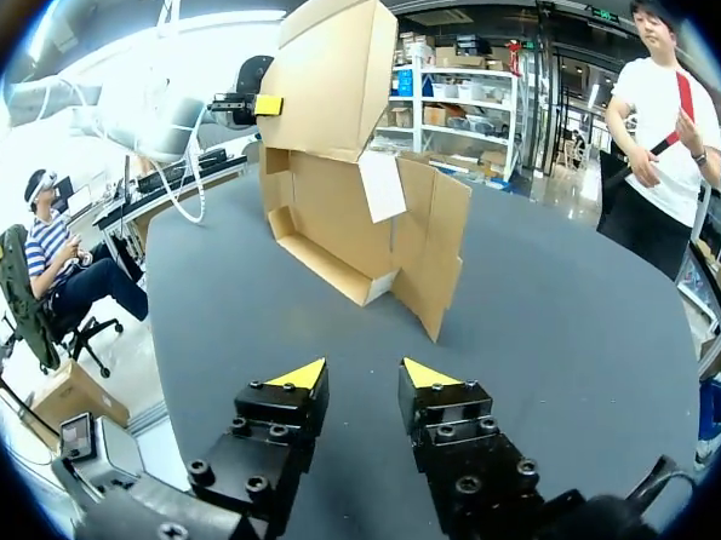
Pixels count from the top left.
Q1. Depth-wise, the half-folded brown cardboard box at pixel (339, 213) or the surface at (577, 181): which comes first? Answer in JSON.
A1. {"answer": "half-folded brown cardboard box at pixel (339, 213)"}

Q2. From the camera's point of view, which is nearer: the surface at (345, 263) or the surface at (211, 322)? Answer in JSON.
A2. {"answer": "surface at (211, 322)"}

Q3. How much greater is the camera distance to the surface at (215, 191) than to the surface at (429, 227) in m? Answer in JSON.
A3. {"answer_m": 0.451}

